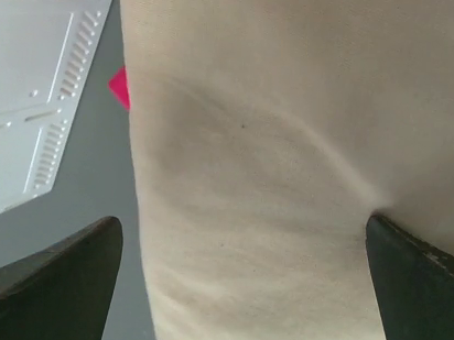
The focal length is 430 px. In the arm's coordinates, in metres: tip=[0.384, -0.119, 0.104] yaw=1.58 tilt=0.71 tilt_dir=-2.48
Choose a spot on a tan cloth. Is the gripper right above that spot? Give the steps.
Tan cloth: at (338, 61)
Going straight down, the gripper lands at: (266, 205)
Error right in the image ≈ 0.026 m
Error up in the image ≈ 0.056 m
Image right, in the arm's axes = (cos(yaw), sin(yaw)) = (cos(1.58), sin(1.58)) = (-0.009, 1.000)
Image up, in the arm's axes = (-sin(yaw), cos(yaw)) = (-1.000, -0.009)
Move = error right * image right + error up * image up = 0.026 * (-0.009, 1.000) + 0.056 * (-1.000, -0.009) = (-0.056, 0.025) m
Target = tip + move = (0.384, -0.119) + (-0.056, 0.025) = (0.328, -0.094) m
Distance to move = sqrt((-0.056)^2 + 0.025^2) = 0.061 m
Lined up (within 0.02 m)? 0.061 >= 0.02, so no
